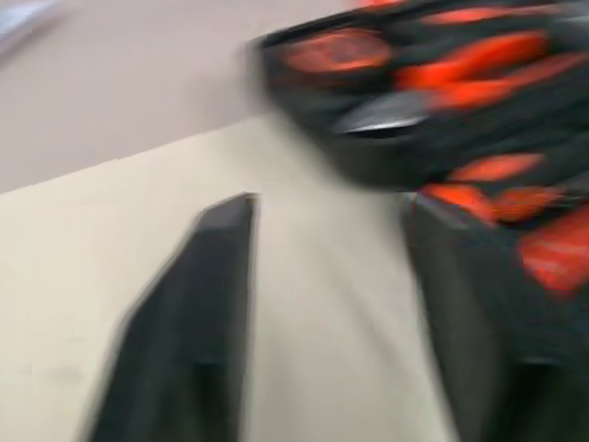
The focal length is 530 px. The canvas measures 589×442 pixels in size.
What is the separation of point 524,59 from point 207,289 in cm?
26.9

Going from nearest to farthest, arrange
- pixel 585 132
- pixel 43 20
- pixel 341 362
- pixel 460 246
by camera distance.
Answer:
pixel 460 246 → pixel 341 362 → pixel 585 132 → pixel 43 20

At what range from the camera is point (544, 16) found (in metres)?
0.310

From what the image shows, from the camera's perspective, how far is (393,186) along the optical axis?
231mm

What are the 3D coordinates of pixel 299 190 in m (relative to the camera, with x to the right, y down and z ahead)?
(0.002, -0.014, 0.236)

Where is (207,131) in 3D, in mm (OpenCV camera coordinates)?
(-47, -48, 283)

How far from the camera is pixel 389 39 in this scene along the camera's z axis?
30.0 centimetres

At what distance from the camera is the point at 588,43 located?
0.937 ft

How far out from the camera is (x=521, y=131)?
22.4cm

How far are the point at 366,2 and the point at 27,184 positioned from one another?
0.811 feet

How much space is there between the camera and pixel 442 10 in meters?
0.327

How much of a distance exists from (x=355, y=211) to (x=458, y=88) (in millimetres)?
87

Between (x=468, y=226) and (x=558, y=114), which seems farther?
(x=558, y=114)

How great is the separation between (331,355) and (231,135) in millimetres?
146

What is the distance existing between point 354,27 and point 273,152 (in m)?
0.110

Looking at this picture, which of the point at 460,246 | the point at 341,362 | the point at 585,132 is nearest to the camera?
the point at 460,246

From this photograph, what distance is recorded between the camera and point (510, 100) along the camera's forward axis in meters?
0.237

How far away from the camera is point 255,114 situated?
11.55 inches

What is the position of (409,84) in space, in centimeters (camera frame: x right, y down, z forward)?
(5.8, -6.9, 26.5)

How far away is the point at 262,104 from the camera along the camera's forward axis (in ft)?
0.988

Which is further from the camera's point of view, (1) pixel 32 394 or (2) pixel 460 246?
(1) pixel 32 394

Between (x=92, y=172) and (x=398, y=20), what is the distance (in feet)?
0.658

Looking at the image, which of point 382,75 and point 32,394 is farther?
point 382,75
